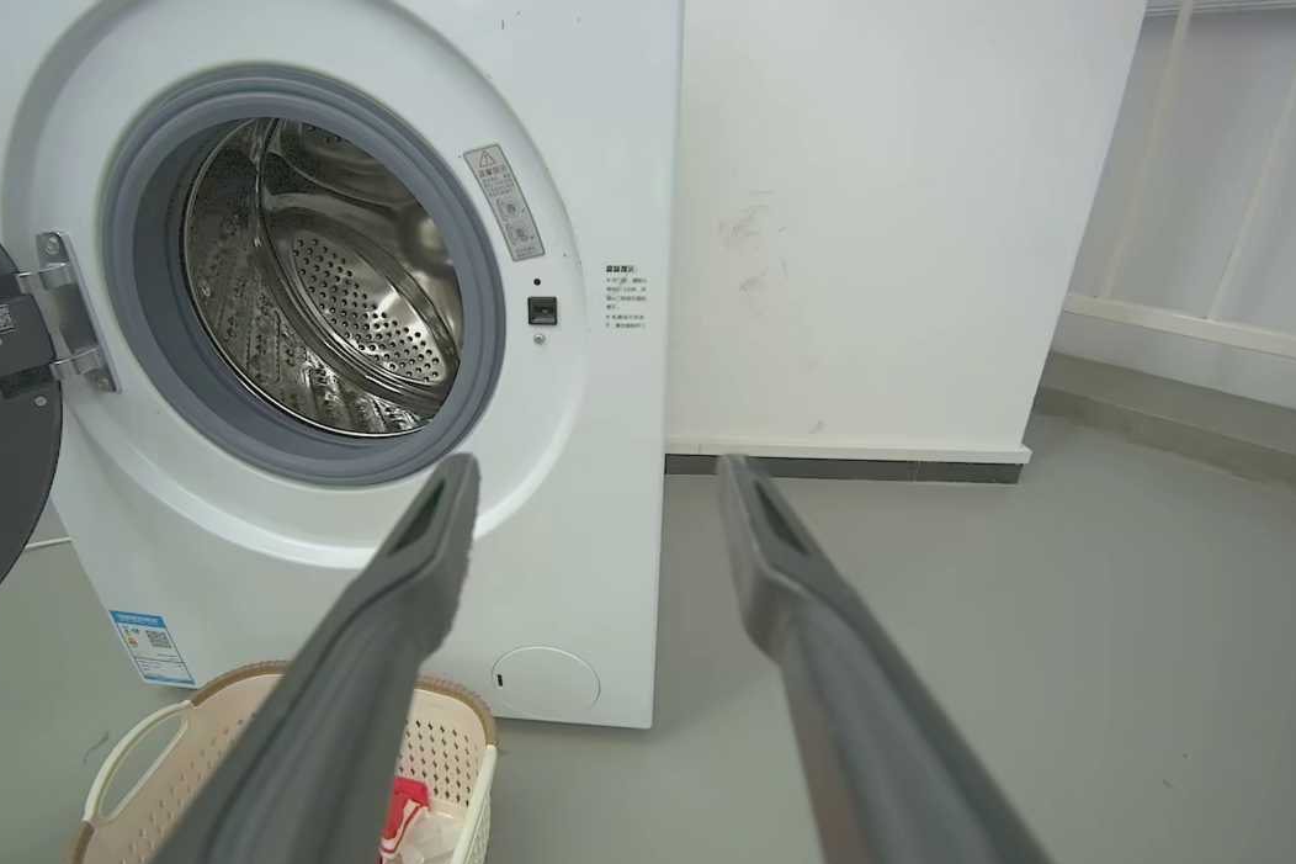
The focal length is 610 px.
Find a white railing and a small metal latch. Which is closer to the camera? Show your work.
White railing: at (1130, 316), depth ≈ 137.5 cm
Small metal latch: at (52, 285), depth ≈ 48.6 cm
Depths: 48.6 < 137.5
Closer to the camera: small metal latch
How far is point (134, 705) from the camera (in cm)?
71.9
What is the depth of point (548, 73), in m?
0.378
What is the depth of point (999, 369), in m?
1.015
